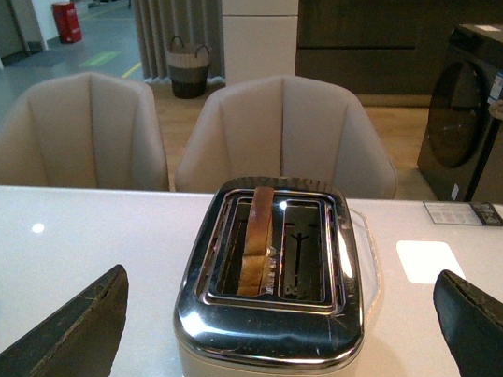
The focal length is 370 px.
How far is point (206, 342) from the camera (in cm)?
26.9
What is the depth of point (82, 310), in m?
0.079
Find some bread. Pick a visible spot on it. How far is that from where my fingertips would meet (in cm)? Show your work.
Where the fingertips would meet: pixel (279, 280), depth ~ 10.0 cm
Bread: pixel (259, 230), depth ~ 32.7 cm
Forward = object depth - fingertip depth = 32.7 - 10.0 = 22.7 cm
Right of the fingertips ~ 0.1 cm
Down from the fingertips ~ 0.7 cm
Distance = sqrt(forward**2 + right**2 + down**2) = sqrt(22.7**2 + 0.1**2 + 0.7**2) = 22.7 cm
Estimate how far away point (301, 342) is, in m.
0.264
